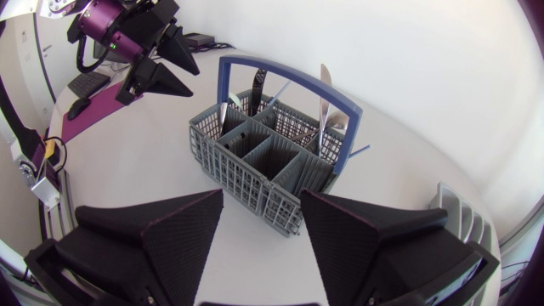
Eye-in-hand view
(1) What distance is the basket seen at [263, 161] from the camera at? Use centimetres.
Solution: 29.7
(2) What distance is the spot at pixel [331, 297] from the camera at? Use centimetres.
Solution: 6.8
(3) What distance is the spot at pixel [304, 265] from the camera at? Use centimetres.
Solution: 24.7
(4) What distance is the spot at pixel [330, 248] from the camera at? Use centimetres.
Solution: 7.4
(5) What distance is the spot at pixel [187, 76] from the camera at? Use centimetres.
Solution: 66.5
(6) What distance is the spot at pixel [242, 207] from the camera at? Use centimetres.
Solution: 31.4
